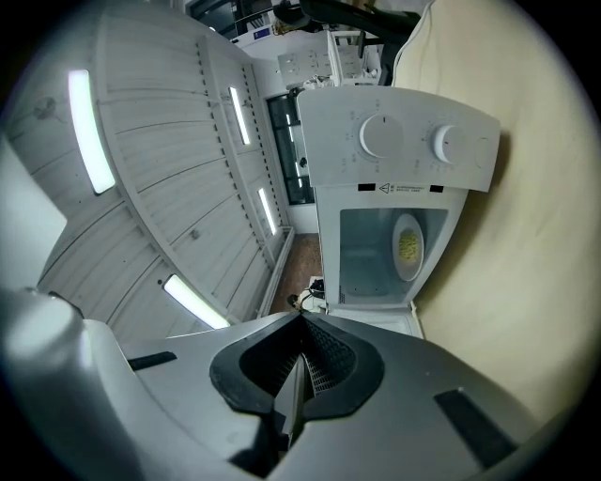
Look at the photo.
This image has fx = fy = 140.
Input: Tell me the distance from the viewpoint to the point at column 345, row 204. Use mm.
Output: 188
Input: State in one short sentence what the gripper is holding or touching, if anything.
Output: The gripper doesn't appear to be holding or touching any object.
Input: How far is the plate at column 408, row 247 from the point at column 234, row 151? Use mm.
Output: 3122
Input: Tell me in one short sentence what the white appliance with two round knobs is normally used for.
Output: It is a microwave oven, normally used for heating or cooking food.
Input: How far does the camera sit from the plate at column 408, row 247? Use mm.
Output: 275
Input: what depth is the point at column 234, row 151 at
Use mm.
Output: 2352
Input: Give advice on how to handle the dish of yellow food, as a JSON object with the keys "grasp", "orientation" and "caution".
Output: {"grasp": "hold it firmly by the rim", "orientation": "keep it level", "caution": "move slowly so the food doesn't spill, and beware that it may be hot"}
